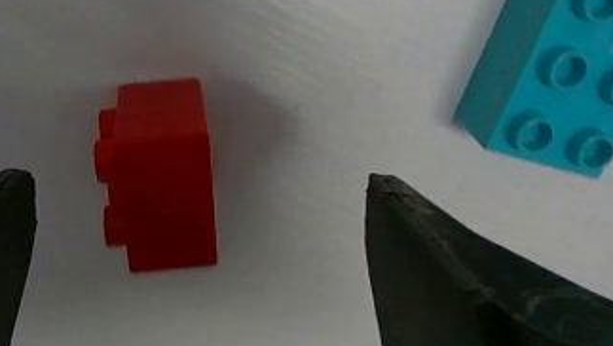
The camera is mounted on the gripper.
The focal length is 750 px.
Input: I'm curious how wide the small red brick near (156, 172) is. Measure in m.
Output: It's about 0.02 m across.
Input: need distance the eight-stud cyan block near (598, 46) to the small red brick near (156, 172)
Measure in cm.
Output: roughly 10 cm
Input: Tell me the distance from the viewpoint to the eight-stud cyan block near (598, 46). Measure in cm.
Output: About 16 cm from the camera.
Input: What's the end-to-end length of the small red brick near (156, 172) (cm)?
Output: About 4 cm.
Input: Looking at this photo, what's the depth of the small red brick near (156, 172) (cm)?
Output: Its depth is about 15 cm.
